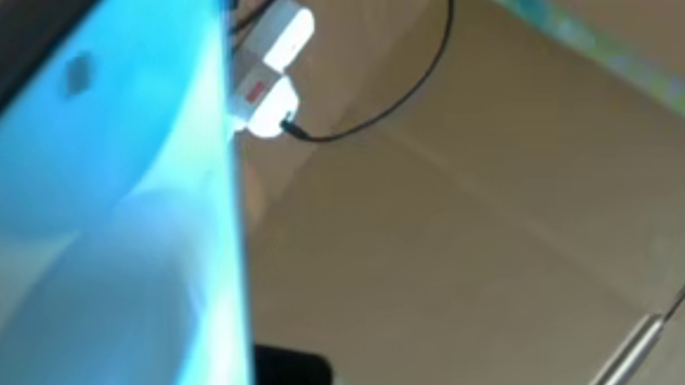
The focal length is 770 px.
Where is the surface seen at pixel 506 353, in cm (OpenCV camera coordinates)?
(18.8, 18.9, 94.9)

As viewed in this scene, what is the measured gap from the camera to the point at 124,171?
70mm

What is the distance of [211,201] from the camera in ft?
0.318

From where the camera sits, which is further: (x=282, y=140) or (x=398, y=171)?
(x=398, y=171)

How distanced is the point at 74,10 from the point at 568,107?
986 millimetres

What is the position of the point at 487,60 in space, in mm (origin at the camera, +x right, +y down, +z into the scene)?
(179, -168, 1014)

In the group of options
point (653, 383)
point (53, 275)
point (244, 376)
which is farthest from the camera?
point (653, 383)

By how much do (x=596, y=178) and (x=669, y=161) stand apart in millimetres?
84

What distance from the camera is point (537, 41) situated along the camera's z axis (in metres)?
1.013

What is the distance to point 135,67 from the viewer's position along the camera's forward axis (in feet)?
0.224

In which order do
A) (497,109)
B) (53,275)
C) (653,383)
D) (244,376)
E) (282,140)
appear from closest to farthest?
(53,275), (244,376), (282,140), (653,383), (497,109)

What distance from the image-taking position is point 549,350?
0.947 m

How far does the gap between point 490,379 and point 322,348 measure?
0.200 meters

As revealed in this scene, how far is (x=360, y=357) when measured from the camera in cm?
96.0

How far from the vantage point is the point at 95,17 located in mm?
60

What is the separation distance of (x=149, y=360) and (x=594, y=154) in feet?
3.134

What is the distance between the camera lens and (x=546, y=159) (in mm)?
985

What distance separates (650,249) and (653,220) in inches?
1.33

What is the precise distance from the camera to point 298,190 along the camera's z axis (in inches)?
39.51

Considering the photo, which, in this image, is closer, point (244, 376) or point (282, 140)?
point (244, 376)

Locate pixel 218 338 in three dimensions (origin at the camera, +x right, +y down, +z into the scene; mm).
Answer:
(-18, 21, 110)

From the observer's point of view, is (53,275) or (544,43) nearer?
(53,275)

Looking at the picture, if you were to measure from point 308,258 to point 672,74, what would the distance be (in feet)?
1.549
